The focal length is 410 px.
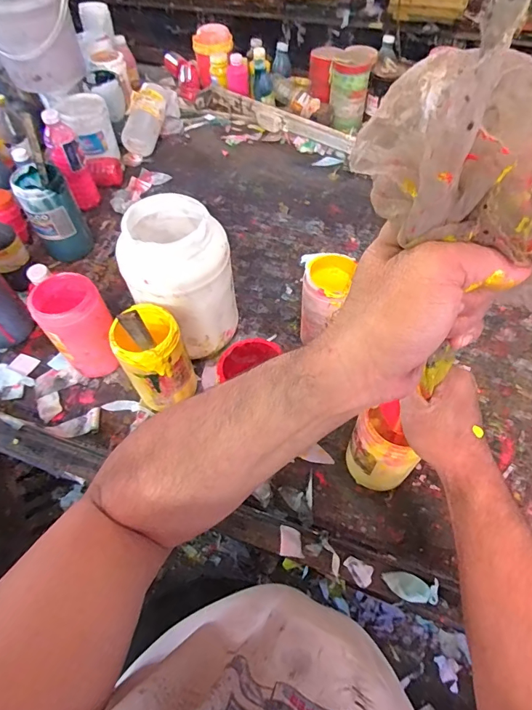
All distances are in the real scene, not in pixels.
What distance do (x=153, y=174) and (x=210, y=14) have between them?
1.00 meters

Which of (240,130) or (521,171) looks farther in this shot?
(240,130)

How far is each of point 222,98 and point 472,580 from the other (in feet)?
4.08

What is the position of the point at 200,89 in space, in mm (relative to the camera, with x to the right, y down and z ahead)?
(-181, -739, 1169)

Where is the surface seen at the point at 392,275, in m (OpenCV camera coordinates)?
(0.066, -0.041, 0.210)

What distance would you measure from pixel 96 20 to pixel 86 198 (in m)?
0.79

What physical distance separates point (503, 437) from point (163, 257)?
1.887 feet

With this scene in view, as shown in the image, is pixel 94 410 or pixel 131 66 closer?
pixel 94 410

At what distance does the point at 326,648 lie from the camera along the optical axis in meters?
0.39

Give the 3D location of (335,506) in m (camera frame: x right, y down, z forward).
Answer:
(0.102, 0.222, 0.591)

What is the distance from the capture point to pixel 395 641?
1206mm

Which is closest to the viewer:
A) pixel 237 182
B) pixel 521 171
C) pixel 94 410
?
pixel 521 171

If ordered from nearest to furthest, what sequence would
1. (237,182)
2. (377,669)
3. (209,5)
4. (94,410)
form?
(377,669), (94,410), (237,182), (209,5)

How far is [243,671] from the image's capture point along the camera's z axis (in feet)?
1.01

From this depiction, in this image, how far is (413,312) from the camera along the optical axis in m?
0.20

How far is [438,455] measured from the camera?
0.38m

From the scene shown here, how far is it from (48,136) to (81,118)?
0.562 feet

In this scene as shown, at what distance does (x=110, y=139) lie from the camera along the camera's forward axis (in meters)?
1.00

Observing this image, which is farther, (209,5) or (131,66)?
(209,5)

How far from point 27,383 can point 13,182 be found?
1.171 feet

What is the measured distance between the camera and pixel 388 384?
235 mm

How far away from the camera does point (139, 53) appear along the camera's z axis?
5.896ft

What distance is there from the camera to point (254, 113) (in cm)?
109.5
